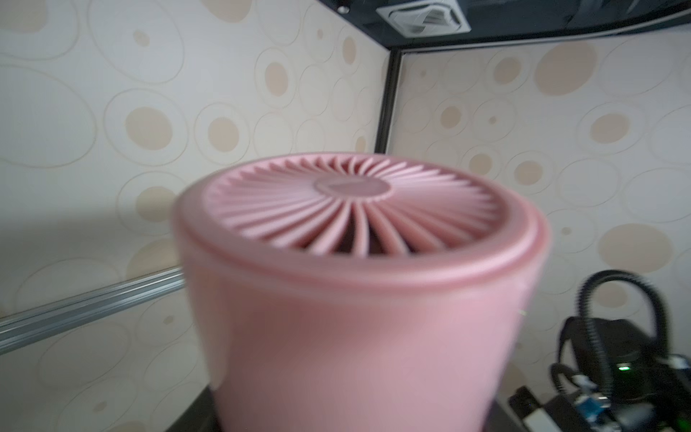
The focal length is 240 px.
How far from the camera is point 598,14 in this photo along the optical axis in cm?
47.2

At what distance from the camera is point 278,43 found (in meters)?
0.483

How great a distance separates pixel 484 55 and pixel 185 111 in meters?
0.726

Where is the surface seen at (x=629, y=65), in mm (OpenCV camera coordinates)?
(590, -289, 496)

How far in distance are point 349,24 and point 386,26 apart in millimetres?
98

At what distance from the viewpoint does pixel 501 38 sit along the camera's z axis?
60.8 centimetres

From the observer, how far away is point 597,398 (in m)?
0.268

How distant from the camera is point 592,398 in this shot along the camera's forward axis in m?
0.273

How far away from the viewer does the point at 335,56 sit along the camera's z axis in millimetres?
609

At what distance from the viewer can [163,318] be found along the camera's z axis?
464 millimetres

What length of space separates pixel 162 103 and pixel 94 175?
0.434 feet

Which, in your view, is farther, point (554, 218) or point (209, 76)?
point (554, 218)

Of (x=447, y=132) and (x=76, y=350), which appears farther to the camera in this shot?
(x=447, y=132)

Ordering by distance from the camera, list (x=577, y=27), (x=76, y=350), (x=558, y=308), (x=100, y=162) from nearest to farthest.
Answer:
(x=100, y=162)
(x=76, y=350)
(x=577, y=27)
(x=558, y=308)

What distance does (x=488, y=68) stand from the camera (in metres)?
0.645

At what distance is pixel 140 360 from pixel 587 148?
3.365 ft

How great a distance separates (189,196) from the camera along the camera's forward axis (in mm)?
61

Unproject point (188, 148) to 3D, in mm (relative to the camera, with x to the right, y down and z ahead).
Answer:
(-263, -107, 412)

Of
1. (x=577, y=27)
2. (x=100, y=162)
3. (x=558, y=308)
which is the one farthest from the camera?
(x=558, y=308)

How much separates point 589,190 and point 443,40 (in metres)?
0.509

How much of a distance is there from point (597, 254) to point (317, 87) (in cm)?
76.2

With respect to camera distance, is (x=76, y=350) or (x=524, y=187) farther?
(x=524, y=187)

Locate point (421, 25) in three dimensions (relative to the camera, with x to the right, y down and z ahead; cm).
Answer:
(19.6, -44.4, 60.2)
